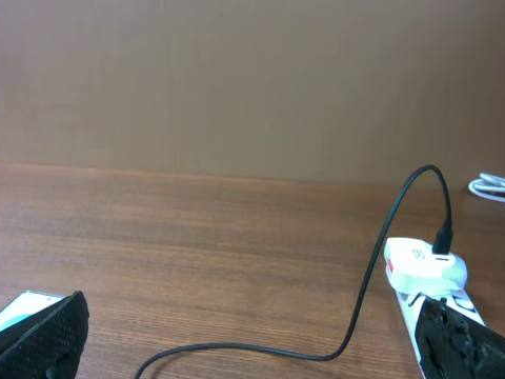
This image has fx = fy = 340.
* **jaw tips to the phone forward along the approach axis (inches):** 7.4
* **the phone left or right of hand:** left
